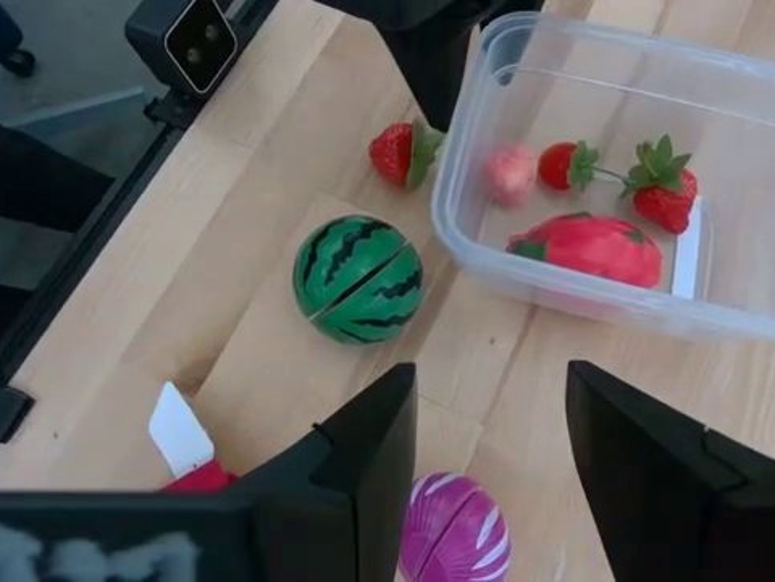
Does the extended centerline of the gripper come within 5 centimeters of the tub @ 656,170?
no

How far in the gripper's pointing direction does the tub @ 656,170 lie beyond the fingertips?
Moving straight along its axis, the tool tip reaches the level of the tub @ 656,170 after 7.1 inches.

